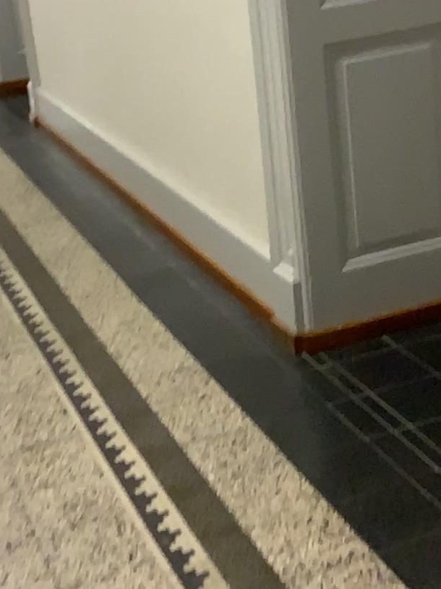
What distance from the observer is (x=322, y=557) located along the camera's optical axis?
7.90ft

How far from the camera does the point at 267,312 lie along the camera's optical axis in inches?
136

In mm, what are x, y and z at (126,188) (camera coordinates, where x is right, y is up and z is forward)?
(-386, 436, 4742)

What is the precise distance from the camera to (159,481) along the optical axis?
274cm

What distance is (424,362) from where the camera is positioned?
3186 millimetres

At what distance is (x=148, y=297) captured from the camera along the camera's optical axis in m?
3.79

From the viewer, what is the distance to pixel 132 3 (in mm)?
4217

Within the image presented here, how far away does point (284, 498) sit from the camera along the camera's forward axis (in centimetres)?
262

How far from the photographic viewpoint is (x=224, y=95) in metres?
3.53

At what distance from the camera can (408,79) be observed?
315 cm
